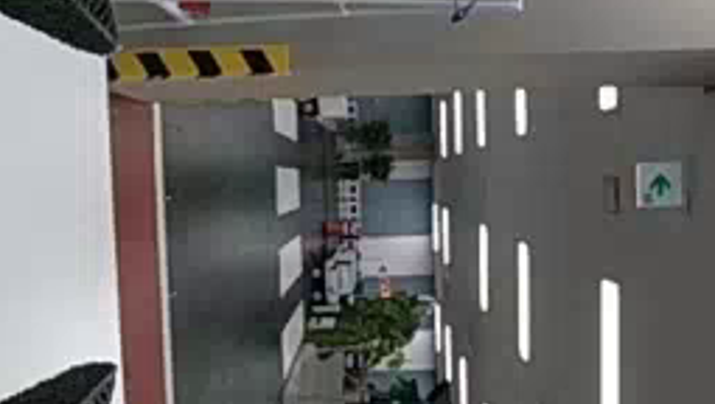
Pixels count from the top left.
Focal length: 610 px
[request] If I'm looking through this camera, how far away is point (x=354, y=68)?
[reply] 2271 millimetres
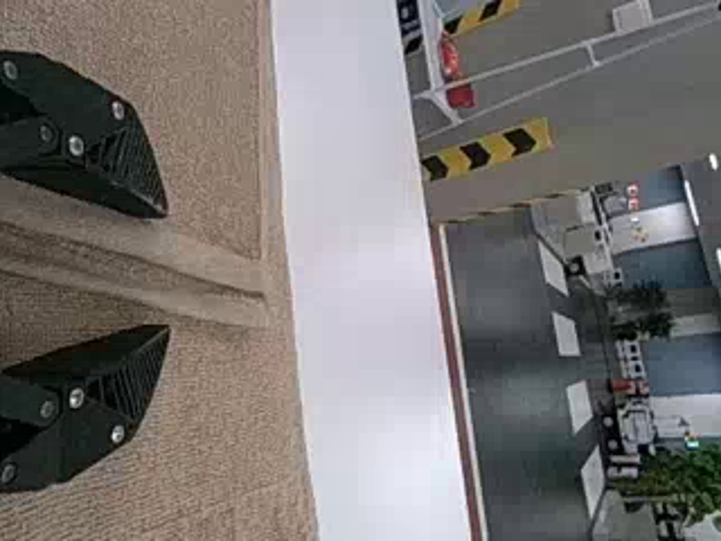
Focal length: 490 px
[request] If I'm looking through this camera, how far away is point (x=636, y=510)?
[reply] 7859 millimetres
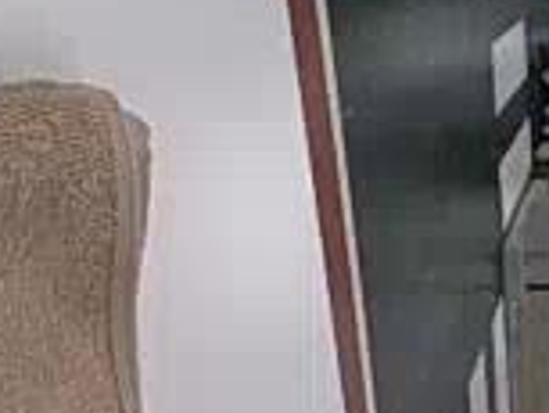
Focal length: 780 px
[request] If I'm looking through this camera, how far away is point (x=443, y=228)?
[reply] 3983 millimetres
